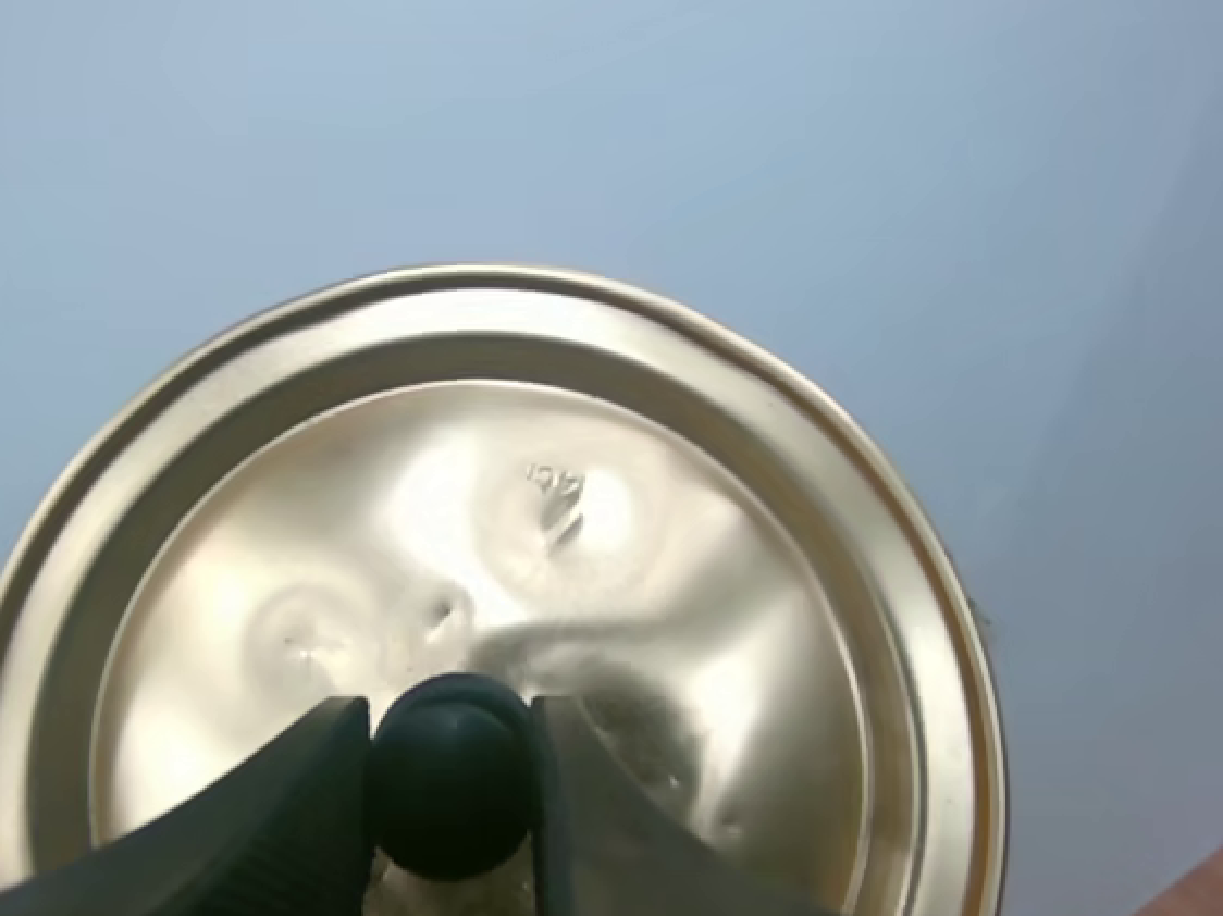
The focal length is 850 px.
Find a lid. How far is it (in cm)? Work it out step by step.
Position in the image: (529, 477)
Edges: (13, 555), (989, 676)
Apparent size = sqrt((989 - 13)^2 + (676 - 555)^2) = 983 px
Real size ≈ 16.7 cm
Distance from the camera = focal length * real size / apparent size = 850 * 16.7 / 983 = 14.4 cm
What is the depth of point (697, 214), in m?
0.363
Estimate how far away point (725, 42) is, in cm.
35.9
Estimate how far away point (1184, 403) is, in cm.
45.7
